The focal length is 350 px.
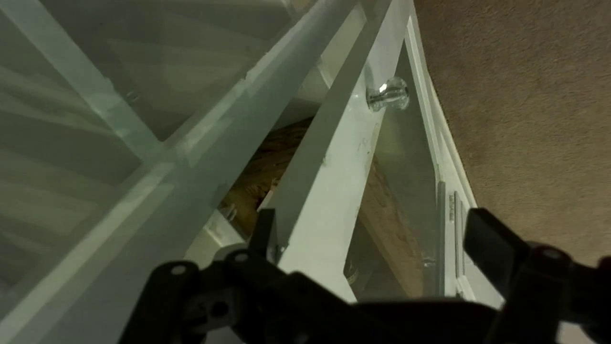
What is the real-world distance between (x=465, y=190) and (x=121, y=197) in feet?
2.884

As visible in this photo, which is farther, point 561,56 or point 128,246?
point 561,56

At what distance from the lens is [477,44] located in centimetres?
70.5

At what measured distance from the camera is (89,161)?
0.211m

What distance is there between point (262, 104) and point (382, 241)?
9.96 inches

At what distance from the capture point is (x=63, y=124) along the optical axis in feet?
0.656

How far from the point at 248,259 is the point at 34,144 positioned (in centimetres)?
18.7

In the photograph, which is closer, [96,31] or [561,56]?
[96,31]

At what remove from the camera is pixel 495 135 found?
809mm

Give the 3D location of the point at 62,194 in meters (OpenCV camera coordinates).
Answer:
(-0.164, 0.013, 0.234)

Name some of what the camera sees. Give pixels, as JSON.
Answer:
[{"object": "clear knob", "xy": [391, 94]}]

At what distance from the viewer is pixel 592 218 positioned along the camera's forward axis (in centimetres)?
86.5

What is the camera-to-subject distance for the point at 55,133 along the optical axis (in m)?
0.206

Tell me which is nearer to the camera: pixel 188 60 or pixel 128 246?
pixel 128 246

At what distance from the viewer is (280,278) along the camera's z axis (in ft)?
0.321

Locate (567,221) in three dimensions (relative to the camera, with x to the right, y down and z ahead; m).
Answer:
(0.660, 0.121, 0.894)

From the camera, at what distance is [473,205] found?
0.919 m

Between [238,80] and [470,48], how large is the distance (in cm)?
63.3
